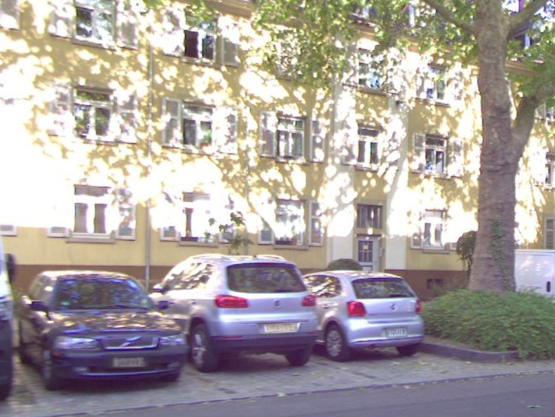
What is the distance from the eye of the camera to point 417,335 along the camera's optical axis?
37.7ft

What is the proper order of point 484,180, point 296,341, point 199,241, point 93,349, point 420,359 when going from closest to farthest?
point 93,349
point 296,341
point 420,359
point 484,180
point 199,241

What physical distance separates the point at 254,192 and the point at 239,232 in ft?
4.71

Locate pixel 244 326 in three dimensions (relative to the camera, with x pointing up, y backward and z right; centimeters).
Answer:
(-159, -968, -46)

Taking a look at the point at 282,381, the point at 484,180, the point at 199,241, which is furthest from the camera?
the point at 199,241

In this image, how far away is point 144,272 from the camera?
73.3 feet

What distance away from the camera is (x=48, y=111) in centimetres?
2140

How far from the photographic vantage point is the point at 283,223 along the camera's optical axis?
82.0 ft

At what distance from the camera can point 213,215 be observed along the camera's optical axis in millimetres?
23484

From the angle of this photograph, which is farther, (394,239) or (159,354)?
(394,239)

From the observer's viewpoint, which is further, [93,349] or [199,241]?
[199,241]

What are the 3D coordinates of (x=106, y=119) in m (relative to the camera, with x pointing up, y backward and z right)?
(2.65, -22.38, -5.33)

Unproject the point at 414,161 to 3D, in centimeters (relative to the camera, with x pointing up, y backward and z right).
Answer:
(180, -2758, 553)

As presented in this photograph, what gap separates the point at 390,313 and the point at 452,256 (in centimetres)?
1783

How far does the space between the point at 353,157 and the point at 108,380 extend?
18.8 metres

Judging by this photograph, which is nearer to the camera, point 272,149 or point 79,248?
point 79,248

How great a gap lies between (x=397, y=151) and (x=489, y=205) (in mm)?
13790

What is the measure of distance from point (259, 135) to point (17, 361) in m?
15.2

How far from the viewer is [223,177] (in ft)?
78.3

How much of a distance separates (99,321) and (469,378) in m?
5.04

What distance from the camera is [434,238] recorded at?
94.7 feet

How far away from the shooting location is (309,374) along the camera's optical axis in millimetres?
9424

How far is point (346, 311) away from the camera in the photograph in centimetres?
1121
